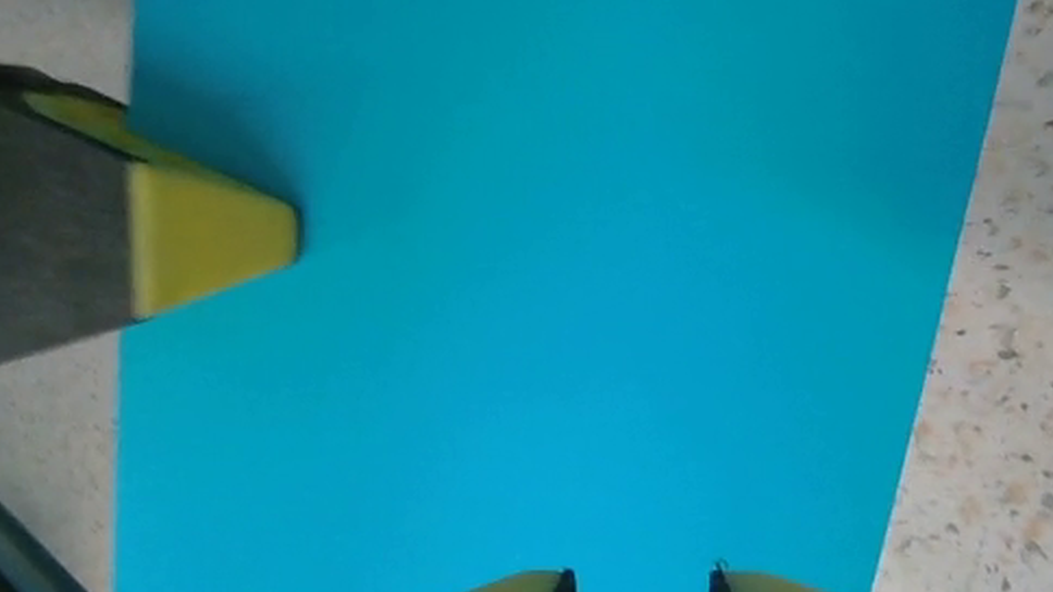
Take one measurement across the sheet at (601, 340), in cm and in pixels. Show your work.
Physical size: about 16.6 cm
Edge pixels: (216, 297), (923, 377)
Apparent size = sqrt((923 - 216)^2 + (377 - 297)^2) = 712 px
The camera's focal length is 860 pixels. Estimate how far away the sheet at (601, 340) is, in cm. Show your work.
Distance = focal length * physical size / apparent size = 860 * 16.6 / 712 = 20.1 cm
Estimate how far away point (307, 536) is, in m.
0.218
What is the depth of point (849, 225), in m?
0.175
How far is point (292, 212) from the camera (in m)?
0.204
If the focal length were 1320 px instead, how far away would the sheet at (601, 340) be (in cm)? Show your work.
Distance = focal length * physical size / apparent size = 1320 * 16.6 / 712 = 30.8 cm
